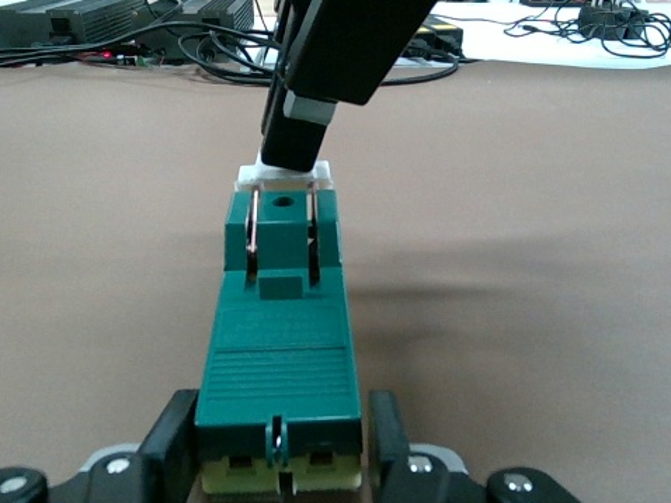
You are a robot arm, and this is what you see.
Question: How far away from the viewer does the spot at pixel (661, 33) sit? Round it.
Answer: around 76 centimeters

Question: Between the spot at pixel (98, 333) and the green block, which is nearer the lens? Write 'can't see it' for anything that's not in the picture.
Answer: the green block

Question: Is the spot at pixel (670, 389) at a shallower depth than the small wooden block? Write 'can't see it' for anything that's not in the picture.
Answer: can't see it

